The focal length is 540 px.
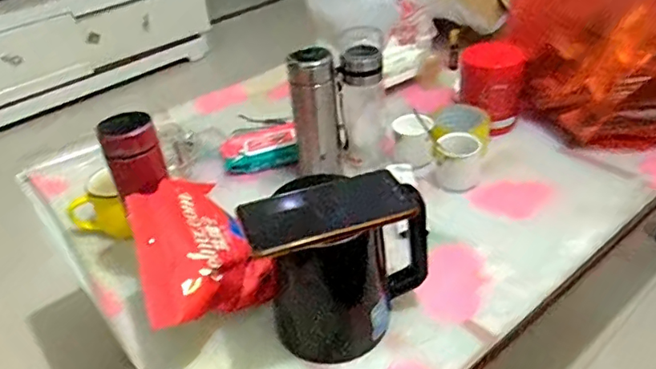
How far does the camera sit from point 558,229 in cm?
76.3

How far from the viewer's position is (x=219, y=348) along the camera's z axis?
0.61m

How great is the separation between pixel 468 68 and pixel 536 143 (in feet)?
0.56

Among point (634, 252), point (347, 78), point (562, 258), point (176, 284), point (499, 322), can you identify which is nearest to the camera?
point (176, 284)

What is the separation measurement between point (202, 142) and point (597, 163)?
2.286 ft

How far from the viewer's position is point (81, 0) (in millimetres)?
2187

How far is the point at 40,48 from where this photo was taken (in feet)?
6.93

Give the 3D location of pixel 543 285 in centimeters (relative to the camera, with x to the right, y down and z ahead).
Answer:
(26.8, 12.5, 66.6)

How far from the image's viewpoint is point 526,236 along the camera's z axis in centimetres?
72.9

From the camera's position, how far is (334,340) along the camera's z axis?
1.986ft

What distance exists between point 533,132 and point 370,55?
1.092 ft

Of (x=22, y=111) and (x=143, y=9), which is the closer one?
(x=22, y=111)

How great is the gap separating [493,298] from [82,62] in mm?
2081

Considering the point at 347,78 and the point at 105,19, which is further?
the point at 105,19

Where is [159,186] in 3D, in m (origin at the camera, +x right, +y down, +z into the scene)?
(-0.194, 0.002, 0.619)

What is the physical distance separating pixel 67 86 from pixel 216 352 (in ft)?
6.32

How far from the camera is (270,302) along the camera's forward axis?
0.61 metres

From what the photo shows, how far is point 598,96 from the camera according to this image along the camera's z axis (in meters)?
0.83

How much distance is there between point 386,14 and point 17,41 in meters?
1.65

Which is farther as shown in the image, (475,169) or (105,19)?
(105,19)

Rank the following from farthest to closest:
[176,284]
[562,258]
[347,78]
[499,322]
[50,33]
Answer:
[50,33]
[347,78]
[562,258]
[499,322]
[176,284]

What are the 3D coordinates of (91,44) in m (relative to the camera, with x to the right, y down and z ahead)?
(-0.986, -0.582, 2.230)

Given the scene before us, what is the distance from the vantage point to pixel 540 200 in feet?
2.64
